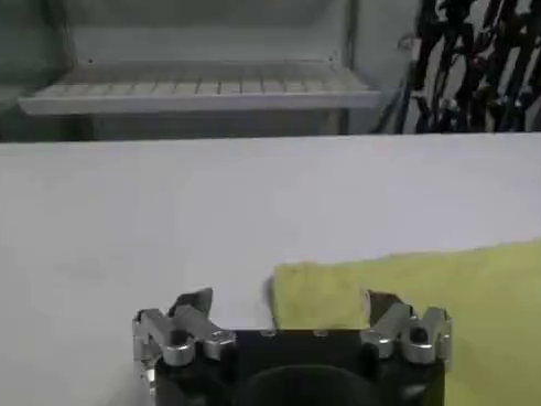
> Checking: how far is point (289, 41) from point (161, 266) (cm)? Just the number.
111.2
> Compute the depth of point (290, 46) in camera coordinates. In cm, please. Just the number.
122.5
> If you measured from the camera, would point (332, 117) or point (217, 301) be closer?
point (217, 301)
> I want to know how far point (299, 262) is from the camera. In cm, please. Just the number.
29.2
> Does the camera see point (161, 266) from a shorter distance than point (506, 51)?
yes
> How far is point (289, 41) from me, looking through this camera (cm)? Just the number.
121.7
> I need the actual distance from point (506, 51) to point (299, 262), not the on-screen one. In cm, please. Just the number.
109.8
